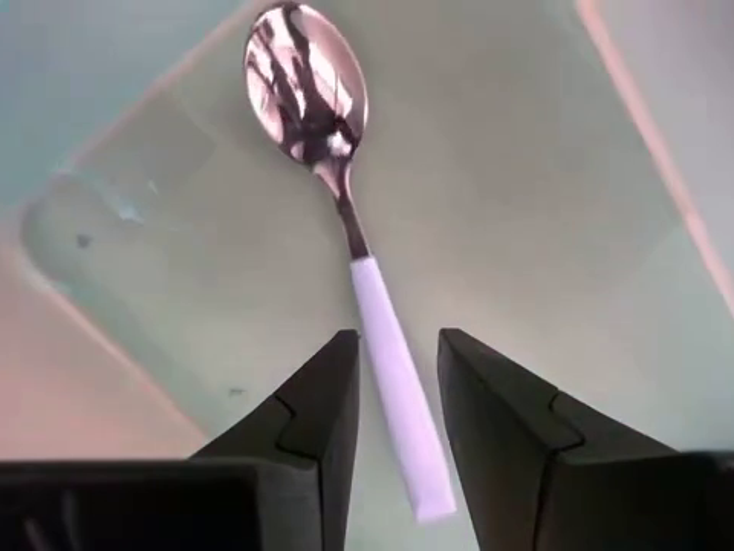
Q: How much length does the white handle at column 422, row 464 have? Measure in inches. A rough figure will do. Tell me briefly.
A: I'd say 3 inches.
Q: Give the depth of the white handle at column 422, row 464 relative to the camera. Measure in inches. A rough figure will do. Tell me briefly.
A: Its depth is about 6 inches.
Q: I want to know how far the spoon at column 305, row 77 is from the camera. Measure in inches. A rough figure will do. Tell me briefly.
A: Close to 5 inches.
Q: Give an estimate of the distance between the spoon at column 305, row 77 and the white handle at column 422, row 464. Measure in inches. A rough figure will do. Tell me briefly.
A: Looks like 5 inches.
